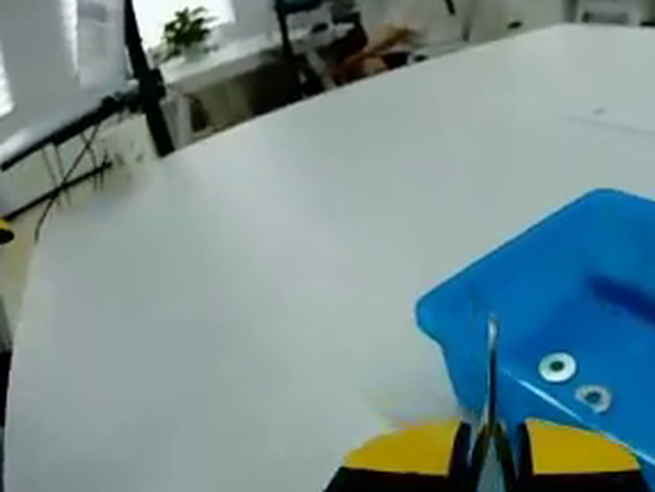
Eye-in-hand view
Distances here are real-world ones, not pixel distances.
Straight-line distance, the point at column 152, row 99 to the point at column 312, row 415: 79.5 centimetres.
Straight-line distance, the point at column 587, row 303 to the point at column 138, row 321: 28.9 centimetres.
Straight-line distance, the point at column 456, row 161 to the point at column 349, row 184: 9.7 centimetres.
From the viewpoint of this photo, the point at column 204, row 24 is 299.3 centimetres away.
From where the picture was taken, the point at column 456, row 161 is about 40.9 centimetres away.
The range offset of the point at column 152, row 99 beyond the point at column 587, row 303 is 64.3 centimetres.
